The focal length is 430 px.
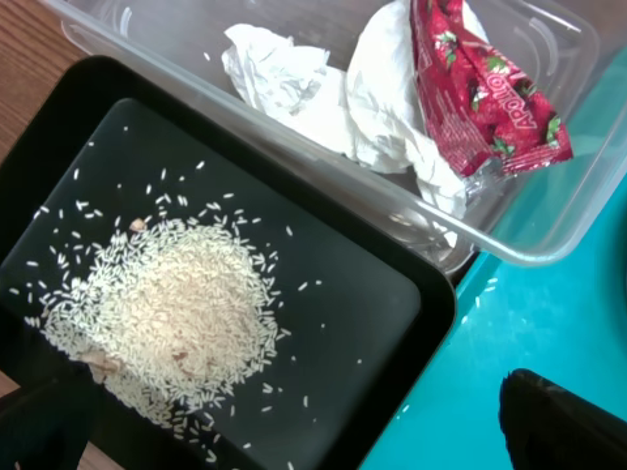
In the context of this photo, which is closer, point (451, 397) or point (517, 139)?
point (517, 139)

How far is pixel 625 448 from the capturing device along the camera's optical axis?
63mm

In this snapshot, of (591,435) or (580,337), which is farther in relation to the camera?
(580,337)

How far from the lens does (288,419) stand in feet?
0.86

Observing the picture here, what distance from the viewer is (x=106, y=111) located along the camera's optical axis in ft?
0.94

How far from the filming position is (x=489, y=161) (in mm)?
213

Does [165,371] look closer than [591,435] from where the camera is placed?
No

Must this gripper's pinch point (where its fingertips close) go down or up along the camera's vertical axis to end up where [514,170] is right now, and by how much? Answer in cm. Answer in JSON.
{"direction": "up", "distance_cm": 6.5}

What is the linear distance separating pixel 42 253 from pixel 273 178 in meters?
0.17

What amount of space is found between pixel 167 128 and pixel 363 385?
212 millimetres

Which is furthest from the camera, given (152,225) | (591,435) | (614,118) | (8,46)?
(8,46)

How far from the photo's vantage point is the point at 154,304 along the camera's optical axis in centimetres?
27.2

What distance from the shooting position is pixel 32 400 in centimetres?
7.2

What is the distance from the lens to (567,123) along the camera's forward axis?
262 mm

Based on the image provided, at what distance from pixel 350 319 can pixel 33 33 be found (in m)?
0.31

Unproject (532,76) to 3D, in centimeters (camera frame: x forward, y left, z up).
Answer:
(27.2, -13.9, 10.1)

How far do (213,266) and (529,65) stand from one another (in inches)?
9.44

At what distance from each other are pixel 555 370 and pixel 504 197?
10.9 centimetres

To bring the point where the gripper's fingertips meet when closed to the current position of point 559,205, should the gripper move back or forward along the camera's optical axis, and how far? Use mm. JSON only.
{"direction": "forward", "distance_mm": 84}

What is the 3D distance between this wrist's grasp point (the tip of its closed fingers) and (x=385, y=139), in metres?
0.16

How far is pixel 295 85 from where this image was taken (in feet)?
0.72

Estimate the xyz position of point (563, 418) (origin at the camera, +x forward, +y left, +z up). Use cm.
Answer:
(7.5, -4.4, -3.2)

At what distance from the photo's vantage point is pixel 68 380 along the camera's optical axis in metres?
0.08

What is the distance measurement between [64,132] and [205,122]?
98 mm

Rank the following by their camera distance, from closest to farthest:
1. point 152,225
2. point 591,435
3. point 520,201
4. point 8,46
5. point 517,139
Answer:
1. point 591,435
2. point 517,139
3. point 520,201
4. point 152,225
5. point 8,46

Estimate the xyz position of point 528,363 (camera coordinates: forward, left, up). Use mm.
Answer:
(260, -130, -78)

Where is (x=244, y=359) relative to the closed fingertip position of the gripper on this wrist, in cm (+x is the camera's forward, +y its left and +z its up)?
(17.1, 4.0, -4.5)
